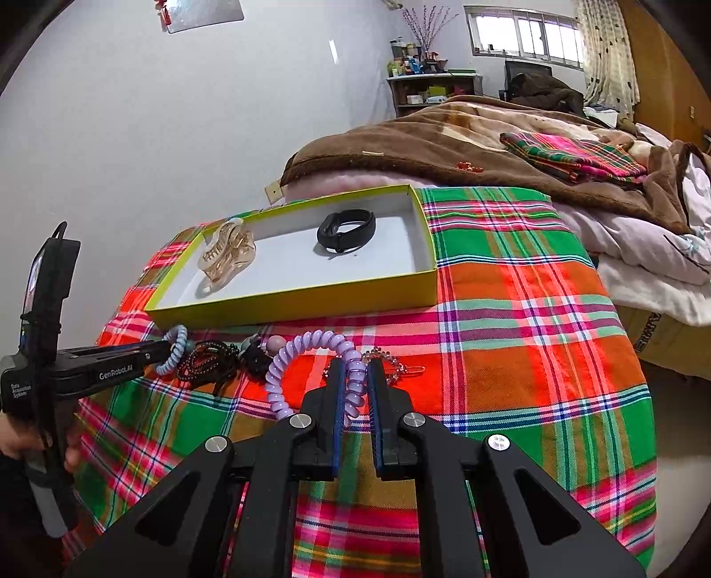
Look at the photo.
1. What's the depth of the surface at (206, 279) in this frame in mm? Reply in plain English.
In this image, the depth of the surface at (206, 279) is roughly 291 mm.
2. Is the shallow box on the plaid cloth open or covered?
Open
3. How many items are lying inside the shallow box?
Two items
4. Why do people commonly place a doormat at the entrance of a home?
A doormat allows people to wipe dirt and moisture from their shoes before entering.
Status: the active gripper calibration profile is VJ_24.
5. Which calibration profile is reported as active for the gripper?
The active gripper calibration profile is VJ_24.
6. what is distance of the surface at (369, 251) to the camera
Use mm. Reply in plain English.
The photo places the surface at (369, 251) at a depth of 253 mm.
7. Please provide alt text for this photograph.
A robotic gripper reaches towards a coiled lilac band among small accessories on a plaid cloth, with a bed in the background.
